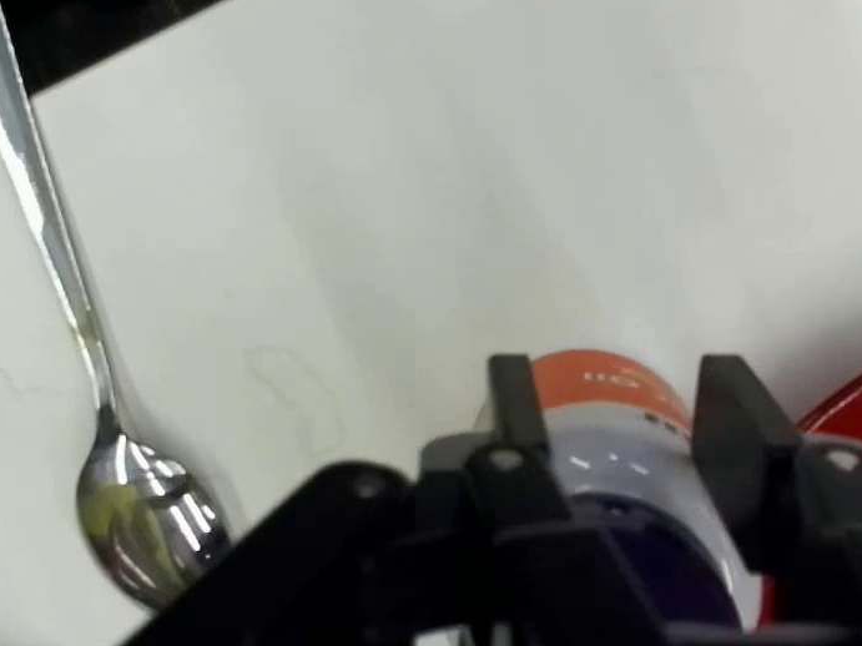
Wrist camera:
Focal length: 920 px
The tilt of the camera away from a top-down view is 12 deg.
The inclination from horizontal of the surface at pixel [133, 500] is 5 deg.
